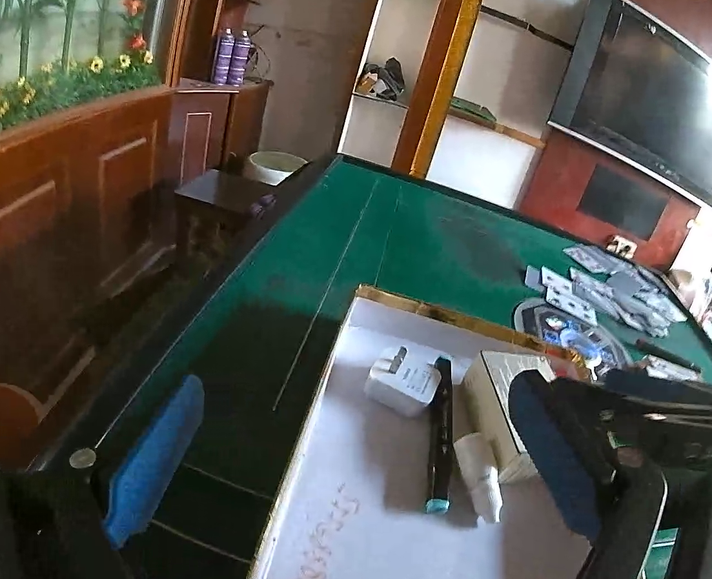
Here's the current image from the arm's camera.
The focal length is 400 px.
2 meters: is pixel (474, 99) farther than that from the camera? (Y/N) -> N
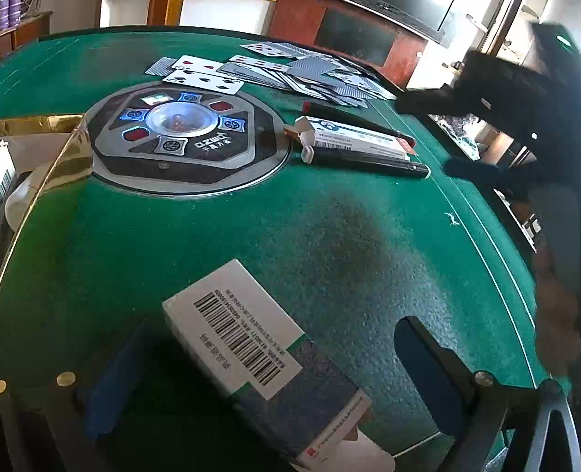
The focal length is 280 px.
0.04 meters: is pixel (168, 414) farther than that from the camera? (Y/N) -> Y
